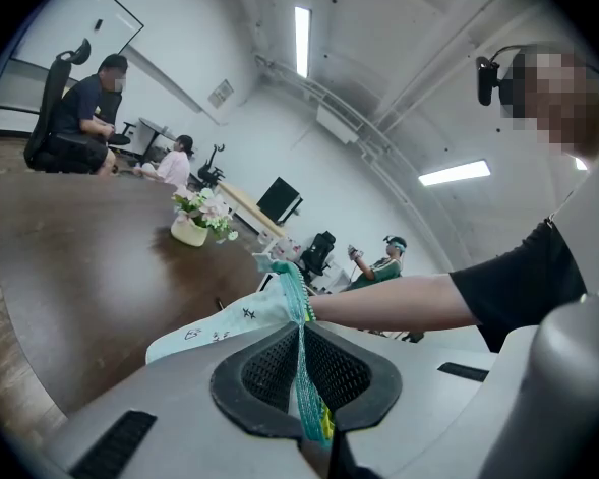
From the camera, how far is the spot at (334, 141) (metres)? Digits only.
3.218
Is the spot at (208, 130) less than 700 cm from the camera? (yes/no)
yes
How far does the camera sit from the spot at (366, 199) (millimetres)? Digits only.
3403
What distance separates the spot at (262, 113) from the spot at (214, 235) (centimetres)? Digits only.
389.8
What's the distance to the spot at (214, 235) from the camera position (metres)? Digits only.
0.646
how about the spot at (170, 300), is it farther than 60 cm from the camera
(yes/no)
no
